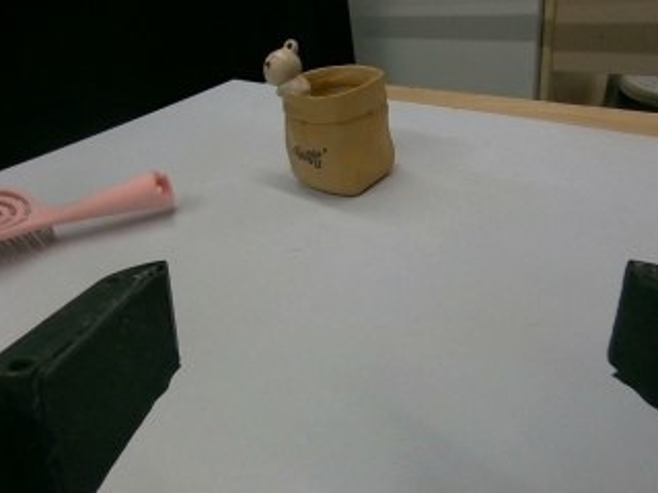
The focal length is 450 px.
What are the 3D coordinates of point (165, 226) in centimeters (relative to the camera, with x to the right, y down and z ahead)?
(-12.7, -1.5, 35.3)

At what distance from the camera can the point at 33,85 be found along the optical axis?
3.404 feet

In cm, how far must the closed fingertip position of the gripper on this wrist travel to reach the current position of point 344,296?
13.5

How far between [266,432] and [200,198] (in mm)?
243

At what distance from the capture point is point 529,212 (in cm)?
27.4

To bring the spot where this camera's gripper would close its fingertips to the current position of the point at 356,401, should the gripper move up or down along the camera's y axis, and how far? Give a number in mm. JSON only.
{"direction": "down", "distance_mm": 60}

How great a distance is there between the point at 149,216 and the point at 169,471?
238 millimetres

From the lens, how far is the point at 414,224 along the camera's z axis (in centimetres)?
28.8

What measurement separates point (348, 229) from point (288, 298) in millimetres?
71

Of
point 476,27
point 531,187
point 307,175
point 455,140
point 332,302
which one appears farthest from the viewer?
point 476,27

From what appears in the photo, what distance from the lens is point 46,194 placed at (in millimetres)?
459

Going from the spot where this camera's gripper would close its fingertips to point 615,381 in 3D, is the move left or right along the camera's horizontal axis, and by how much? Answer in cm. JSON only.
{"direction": "right", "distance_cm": 9.9}

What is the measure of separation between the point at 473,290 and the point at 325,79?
20.8 centimetres

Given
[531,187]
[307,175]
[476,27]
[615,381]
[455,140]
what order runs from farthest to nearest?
[476,27] → [455,140] → [307,175] → [531,187] → [615,381]

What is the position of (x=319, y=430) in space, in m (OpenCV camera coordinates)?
(-0.004, 0.075, 0.182)

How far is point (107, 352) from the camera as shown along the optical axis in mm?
72

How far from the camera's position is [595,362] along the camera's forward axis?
7.06 inches

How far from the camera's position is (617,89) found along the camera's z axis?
1.67 meters

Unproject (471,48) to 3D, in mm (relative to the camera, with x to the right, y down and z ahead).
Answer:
(459, -637, 1407)

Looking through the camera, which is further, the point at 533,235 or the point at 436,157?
the point at 436,157

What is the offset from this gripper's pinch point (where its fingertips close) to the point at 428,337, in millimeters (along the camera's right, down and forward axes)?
(33, 37, 98)

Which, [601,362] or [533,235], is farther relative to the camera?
[533,235]

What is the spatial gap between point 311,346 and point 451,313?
0.232 ft

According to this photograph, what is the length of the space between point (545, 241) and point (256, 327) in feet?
0.55

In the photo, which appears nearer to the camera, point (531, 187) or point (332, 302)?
point (332, 302)

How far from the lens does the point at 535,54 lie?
1.29 m

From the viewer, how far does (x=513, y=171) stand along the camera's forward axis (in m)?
0.32
